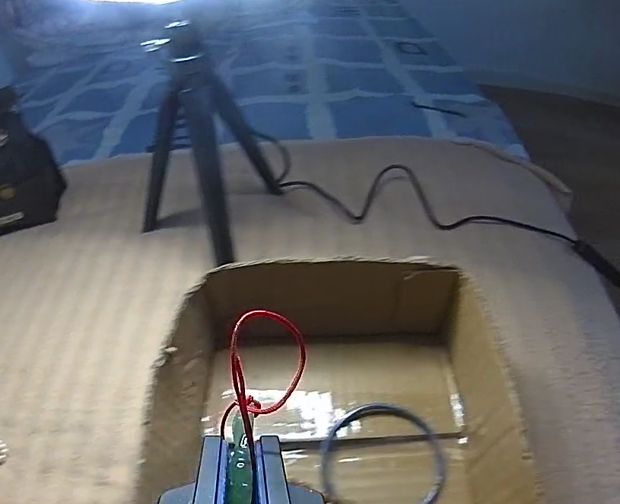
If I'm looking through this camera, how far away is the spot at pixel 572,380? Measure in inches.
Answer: 11.3 in
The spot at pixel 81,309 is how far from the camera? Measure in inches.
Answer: 13.5 in
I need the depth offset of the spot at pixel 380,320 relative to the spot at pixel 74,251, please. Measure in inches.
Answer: -3.8 in
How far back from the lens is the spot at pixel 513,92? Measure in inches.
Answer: 59.9 in
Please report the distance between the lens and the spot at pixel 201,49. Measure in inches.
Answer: 11.9 in
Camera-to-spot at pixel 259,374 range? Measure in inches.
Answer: 11.2 in
